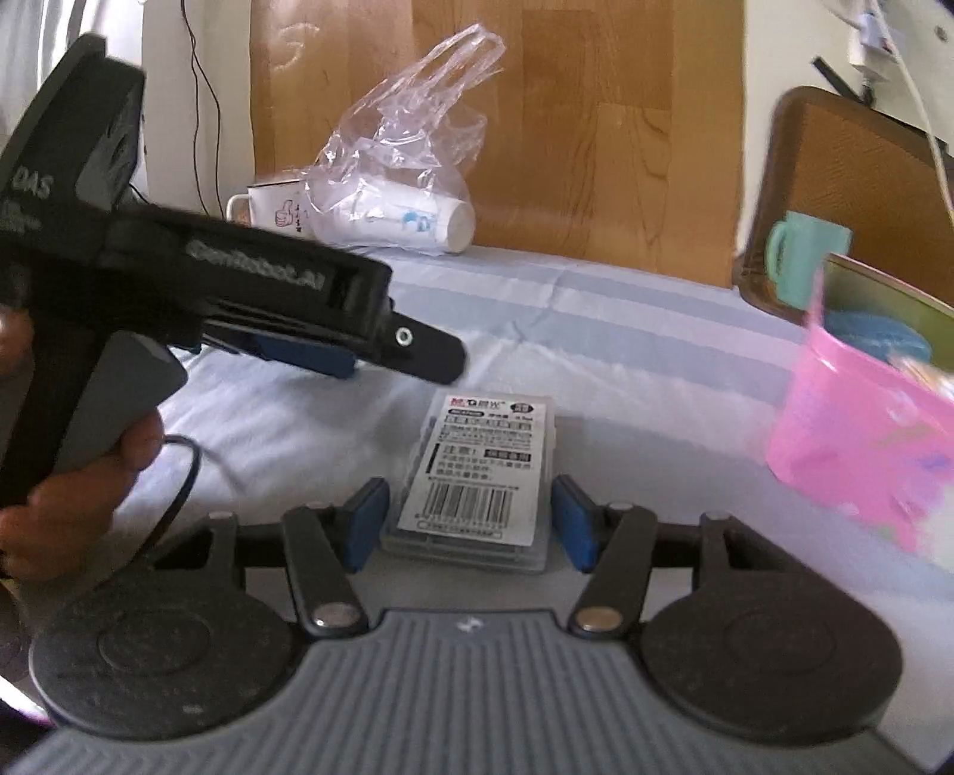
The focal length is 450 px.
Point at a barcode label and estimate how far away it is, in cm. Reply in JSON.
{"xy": [462, 504], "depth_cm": 14.6}
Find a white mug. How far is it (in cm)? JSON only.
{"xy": [276, 208], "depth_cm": 49.1}
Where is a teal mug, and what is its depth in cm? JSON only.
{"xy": [799, 243], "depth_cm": 35.3}
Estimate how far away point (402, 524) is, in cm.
14.1
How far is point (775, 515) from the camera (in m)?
0.151
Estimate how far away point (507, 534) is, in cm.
13.7
